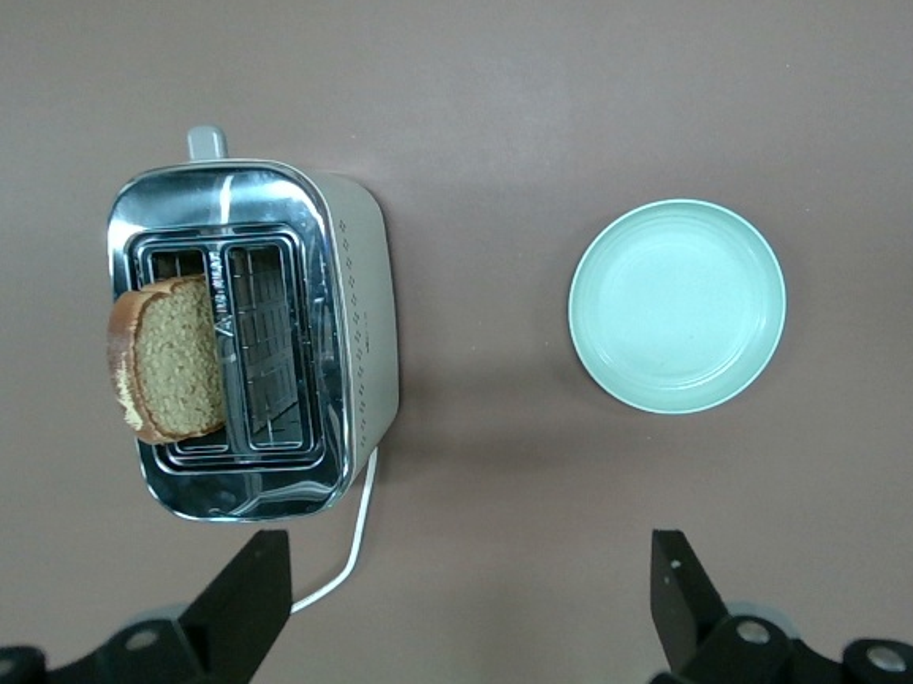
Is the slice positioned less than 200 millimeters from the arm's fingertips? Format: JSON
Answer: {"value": false}
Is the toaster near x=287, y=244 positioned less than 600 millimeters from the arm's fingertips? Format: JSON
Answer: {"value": true}
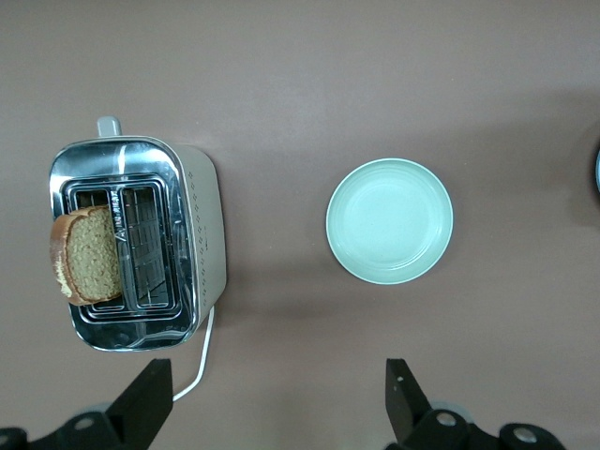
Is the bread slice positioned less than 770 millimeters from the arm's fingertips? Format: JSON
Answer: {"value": true}
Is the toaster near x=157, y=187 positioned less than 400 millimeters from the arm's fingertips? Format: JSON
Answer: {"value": true}
